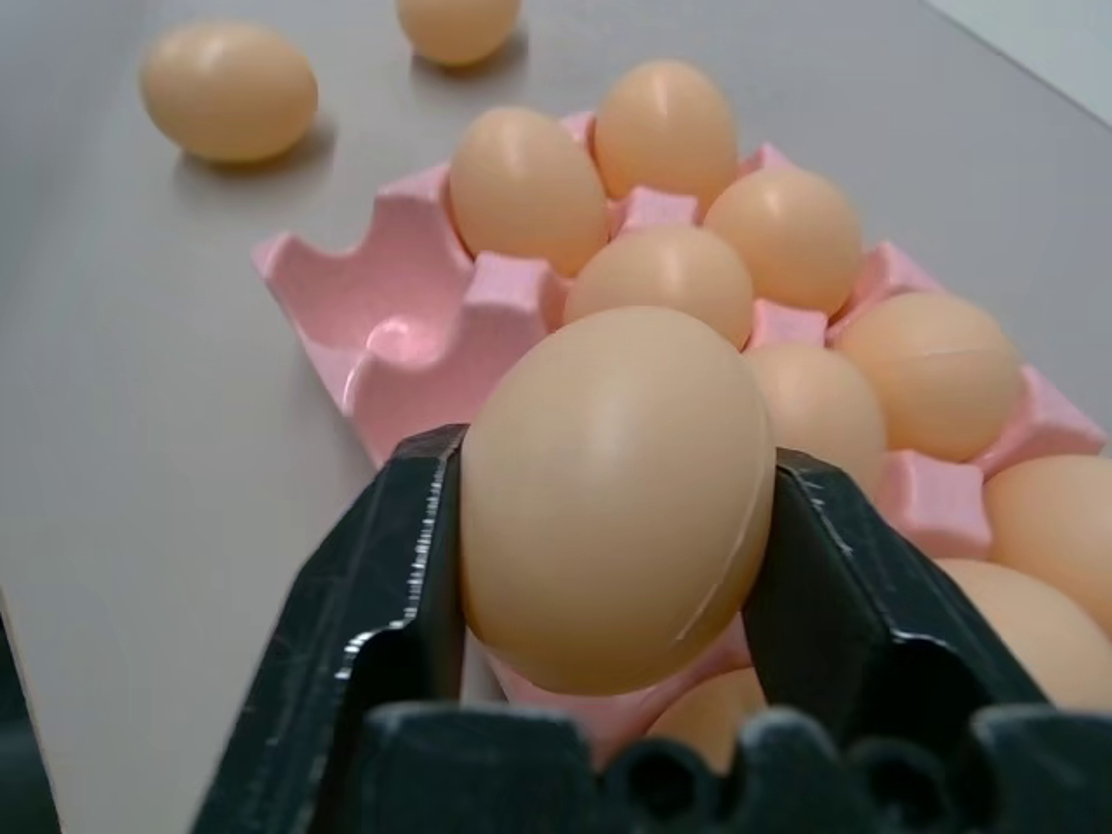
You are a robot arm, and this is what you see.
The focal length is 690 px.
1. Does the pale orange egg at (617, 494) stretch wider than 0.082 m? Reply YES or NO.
NO
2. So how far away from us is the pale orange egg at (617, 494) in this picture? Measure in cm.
It's about 7.2 cm away.
